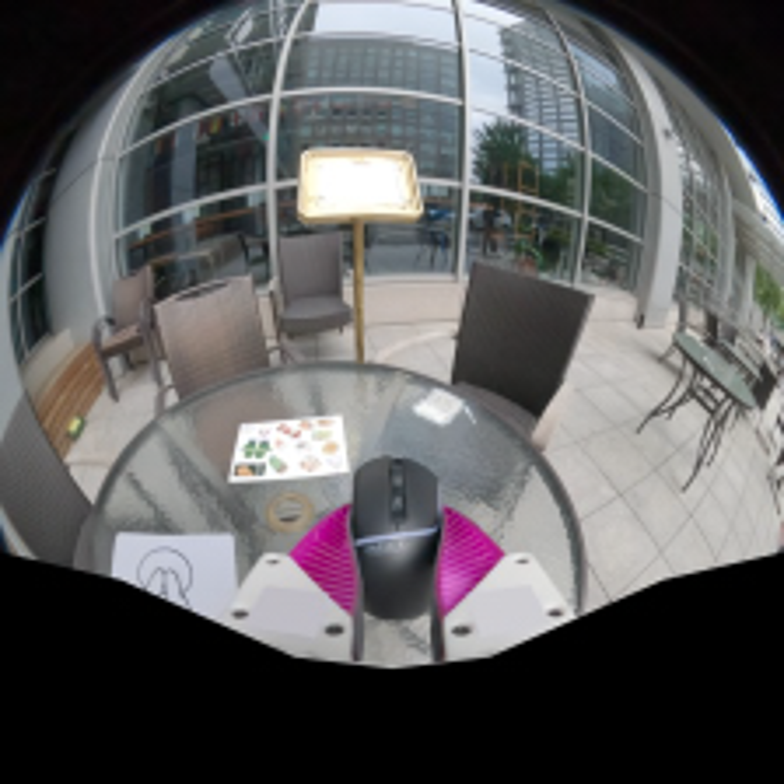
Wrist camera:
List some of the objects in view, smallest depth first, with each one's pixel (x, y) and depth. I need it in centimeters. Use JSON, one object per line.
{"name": "white paper with drawing", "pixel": [190, 572], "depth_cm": 30.7}
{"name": "tape roll", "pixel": [292, 512], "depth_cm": 42.5}
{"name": "sticker sheet", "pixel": [278, 449], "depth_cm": 53.5}
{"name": "small white packet", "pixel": [442, 407], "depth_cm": 65.3}
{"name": "lamp with rectangular shade", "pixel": [358, 187], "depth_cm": 89.6}
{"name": "brown wicker chair", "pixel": [519, 334], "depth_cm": 111.6}
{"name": "brown wicker chair", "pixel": [211, 334], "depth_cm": 116.9}
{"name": "brown wicker chair", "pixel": [309, 295], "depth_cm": 238.0}

